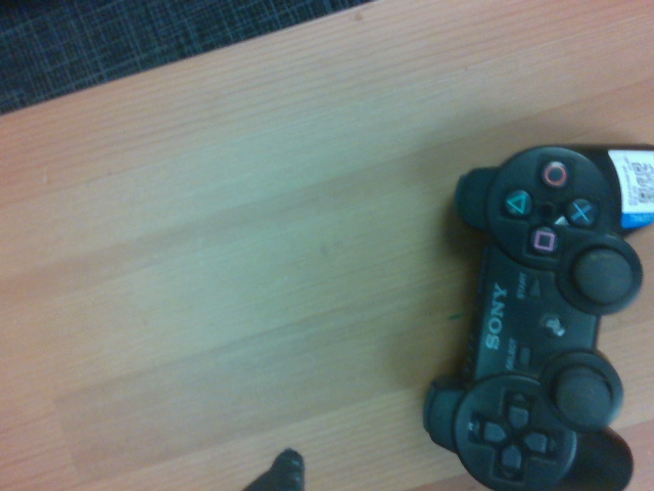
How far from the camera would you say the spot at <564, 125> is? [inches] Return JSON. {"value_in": 10.9}
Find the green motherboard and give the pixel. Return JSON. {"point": null}
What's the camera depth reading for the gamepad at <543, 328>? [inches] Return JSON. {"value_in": 9.5}
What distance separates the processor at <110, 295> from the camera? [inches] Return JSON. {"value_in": null}
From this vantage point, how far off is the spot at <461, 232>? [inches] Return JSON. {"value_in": 11.0}
